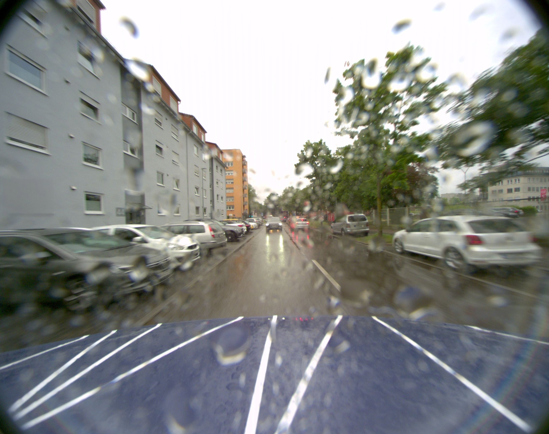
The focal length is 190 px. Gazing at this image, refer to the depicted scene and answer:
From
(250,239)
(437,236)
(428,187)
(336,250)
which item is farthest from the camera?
(428,187)

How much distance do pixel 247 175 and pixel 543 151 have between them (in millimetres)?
68643

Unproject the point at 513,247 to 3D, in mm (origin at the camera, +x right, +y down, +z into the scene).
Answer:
(5524, 649, 4472)

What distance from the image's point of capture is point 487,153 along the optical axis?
785 centimetres

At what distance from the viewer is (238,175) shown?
61.1 metres

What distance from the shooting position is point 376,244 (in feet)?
32.9

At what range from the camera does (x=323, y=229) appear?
23084 mm

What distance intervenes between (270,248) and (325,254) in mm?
3072

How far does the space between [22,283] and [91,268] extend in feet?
3.26

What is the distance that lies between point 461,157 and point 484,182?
13.9ft

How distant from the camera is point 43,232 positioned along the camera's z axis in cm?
875

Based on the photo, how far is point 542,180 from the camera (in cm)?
7955

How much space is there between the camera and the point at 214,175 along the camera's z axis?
33.3m

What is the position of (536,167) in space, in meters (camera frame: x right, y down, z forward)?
(12.48, -2.44, 9.22)

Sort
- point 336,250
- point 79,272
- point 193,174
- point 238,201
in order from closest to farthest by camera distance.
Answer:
1. point 79,272
2. point 336,250
3. point 193,174
4. point 238,201

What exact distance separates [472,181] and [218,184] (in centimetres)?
3370

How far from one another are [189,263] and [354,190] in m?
22.2

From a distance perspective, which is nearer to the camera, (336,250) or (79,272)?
(79,272)

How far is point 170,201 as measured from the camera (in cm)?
1932

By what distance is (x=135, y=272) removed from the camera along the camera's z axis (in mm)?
3631

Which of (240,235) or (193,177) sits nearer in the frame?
(240,235)

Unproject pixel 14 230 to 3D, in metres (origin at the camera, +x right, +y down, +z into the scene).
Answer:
(-10.52, 0.46, 7.76)

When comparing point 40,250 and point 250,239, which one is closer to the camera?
point 40,250
